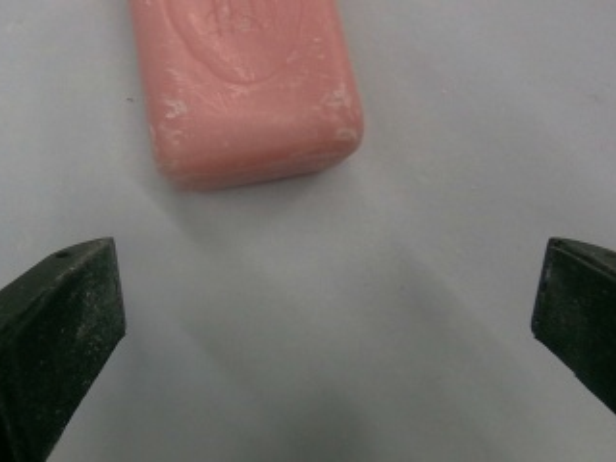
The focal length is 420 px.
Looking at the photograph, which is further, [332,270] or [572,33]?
[572,33]

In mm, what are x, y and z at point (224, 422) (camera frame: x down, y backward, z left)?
(51, -109, 22)

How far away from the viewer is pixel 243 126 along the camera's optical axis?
0.308ft

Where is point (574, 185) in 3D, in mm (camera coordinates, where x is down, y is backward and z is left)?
(-14, -133, -83)

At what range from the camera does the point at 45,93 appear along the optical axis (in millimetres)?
116

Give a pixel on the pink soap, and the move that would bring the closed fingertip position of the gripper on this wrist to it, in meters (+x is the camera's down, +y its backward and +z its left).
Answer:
(247, 81), offset (-0.041, 0.017, 0.019)

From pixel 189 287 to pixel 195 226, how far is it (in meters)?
0.02

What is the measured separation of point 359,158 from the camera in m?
0.12

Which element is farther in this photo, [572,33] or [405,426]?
[572,33]

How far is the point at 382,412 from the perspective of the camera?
0.12 metres

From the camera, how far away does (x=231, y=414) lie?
110mm

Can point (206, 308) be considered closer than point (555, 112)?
Yes

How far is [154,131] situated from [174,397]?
0.223 ft

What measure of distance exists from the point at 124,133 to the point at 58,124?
0.02 m

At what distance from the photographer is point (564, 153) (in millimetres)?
134

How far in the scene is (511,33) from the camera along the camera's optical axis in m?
0.14

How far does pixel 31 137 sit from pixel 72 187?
0.73 inches

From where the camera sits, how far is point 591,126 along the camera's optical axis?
13.7 centimetres
